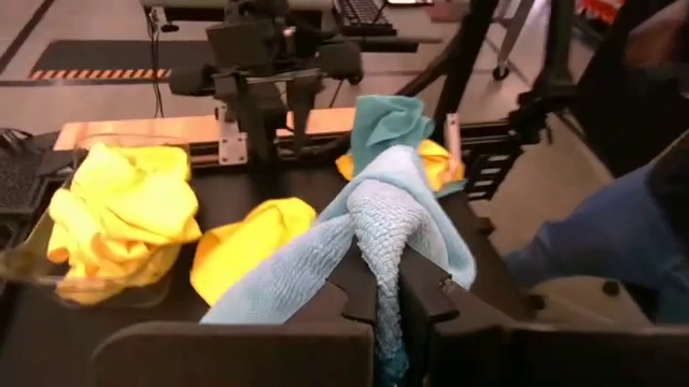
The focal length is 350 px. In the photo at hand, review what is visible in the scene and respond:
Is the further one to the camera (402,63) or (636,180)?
(402,63)

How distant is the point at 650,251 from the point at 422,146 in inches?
20.74

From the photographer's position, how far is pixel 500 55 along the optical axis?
2696 millimetres

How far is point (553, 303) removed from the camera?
4.593ft

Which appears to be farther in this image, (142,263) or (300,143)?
(142,263)

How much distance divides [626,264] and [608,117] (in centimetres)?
169.1

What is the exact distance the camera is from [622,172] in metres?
1.973

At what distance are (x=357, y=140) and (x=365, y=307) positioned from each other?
1.940 feet

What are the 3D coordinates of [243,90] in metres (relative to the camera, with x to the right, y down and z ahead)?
(-0.104, -0.107, 0.349)

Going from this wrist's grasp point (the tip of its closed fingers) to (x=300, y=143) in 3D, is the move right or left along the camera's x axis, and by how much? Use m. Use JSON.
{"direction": "left", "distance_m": 0.059}

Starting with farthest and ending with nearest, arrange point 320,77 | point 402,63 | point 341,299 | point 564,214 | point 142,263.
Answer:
point 402,63 > point 564,214 > point 142,263 > point 320,77 > point 341,299

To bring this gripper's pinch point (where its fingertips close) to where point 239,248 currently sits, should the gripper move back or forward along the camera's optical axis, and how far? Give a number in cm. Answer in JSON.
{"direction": "forward", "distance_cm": 40.4}

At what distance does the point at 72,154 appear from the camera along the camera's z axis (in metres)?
0.617

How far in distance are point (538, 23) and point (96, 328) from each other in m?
4.117

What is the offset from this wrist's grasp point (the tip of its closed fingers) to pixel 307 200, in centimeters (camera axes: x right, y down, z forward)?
(-8.3, -1.3, 53.0)

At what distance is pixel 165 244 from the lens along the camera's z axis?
0.443 m

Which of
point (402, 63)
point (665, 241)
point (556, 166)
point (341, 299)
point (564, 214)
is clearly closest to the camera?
point (341, 299)

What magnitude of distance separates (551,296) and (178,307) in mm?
1449

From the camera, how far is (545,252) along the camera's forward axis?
1.026 meters

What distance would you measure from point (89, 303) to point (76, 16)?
120.40 inches

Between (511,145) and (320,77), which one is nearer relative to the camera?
(320,77)

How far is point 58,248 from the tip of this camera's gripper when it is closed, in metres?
0.449

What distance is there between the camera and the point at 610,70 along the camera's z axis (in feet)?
6.634

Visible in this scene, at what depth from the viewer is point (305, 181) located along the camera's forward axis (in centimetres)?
66.9

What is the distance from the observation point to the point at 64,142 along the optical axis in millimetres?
654

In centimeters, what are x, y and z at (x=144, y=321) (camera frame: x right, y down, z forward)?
(-27.6, 17.0, 47.0)

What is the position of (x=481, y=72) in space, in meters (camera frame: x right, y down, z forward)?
(1.061, -0.986, 2.742)
